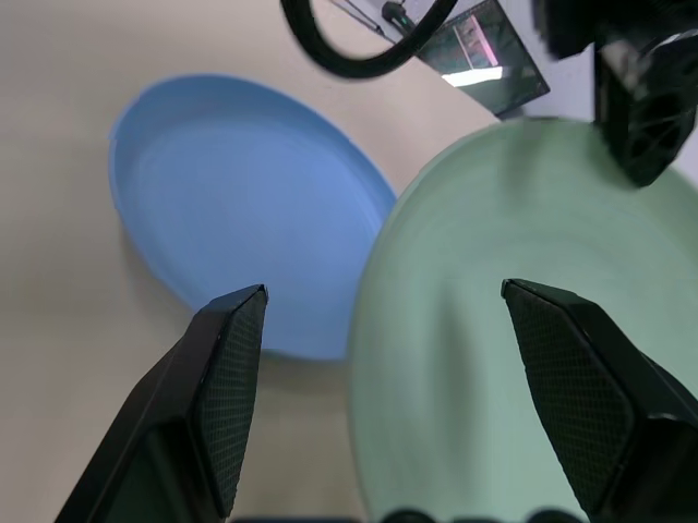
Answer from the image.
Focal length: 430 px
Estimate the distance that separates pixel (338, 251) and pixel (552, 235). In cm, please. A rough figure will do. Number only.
14
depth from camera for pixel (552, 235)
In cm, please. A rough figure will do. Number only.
17
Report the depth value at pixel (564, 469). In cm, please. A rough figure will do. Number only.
8
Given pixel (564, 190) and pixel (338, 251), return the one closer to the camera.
pixel (564, 190)
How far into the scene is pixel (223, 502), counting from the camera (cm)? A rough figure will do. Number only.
7
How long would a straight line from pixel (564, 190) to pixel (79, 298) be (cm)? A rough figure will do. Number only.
20
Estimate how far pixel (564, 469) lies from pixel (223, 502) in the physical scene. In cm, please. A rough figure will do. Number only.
6
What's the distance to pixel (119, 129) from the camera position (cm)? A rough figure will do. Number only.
20
